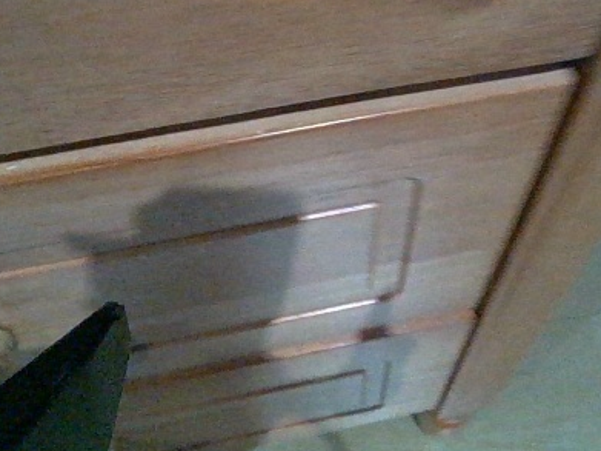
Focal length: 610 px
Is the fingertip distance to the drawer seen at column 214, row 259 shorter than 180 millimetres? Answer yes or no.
yes

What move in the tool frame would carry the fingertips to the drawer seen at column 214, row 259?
42 millimetres left; 49 millimetres down; 84 millimetres forward

